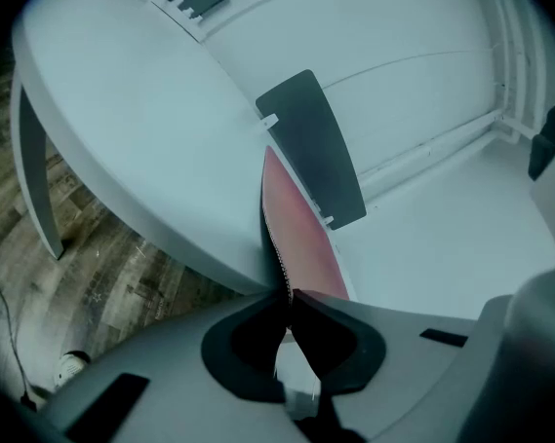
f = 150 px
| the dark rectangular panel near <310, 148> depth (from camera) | 542 millimeters |
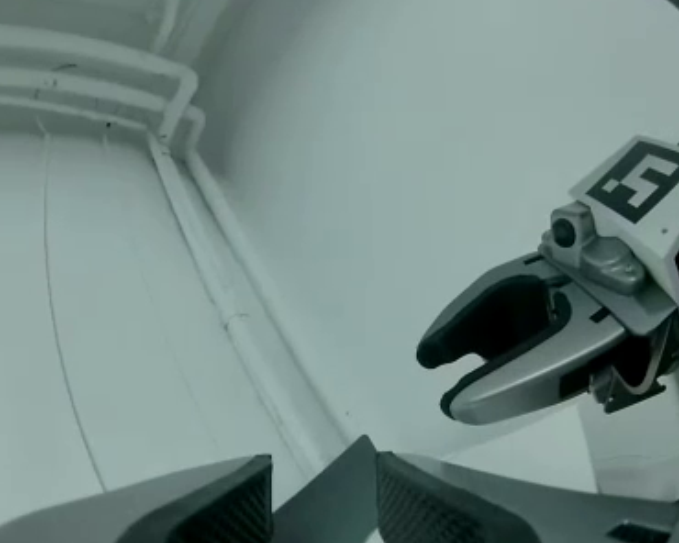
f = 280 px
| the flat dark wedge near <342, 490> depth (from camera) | 605 millimeters |
